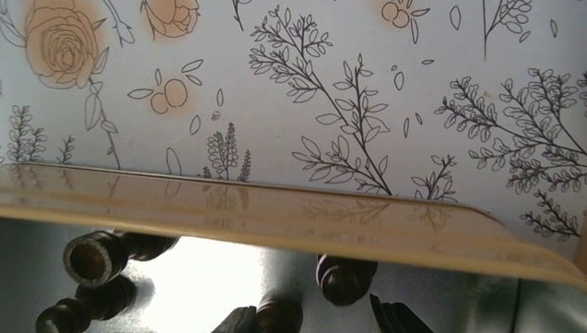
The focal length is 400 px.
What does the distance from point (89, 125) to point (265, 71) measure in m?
0.06

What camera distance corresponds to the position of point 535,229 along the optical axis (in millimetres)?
115

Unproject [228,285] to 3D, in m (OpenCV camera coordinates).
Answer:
(-0.021, 0.039, 0.129)

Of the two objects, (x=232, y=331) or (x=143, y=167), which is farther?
(x=143, y=167)

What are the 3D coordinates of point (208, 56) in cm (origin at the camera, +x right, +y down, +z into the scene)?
(-2.7, -3.4, 12.8)

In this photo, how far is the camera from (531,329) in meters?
0.11

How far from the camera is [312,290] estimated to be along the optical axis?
12.4cm

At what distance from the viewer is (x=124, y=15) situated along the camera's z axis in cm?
13.2

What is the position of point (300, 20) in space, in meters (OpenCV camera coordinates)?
(0.002, -0.044, 0.122)

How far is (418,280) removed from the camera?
0.12 m

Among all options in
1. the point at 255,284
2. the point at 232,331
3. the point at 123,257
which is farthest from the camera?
the point at 255,284

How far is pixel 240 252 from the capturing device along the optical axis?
0.13 m

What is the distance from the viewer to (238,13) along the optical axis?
12.5 centimetres

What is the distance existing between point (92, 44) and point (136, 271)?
0.08 m

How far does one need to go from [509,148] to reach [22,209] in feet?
0.40

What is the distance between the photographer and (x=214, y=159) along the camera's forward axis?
0.13 meters

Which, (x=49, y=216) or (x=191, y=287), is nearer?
(x=49, y=216)

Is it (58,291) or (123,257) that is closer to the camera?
(123,257)

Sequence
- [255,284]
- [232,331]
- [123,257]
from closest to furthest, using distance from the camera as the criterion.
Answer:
[232,331] < [123,257] < [255,284]

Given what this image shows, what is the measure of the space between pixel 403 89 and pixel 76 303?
0.379 feet

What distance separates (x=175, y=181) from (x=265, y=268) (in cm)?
4.1

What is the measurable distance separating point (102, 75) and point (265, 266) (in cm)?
8.2

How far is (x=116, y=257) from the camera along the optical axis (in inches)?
4.04
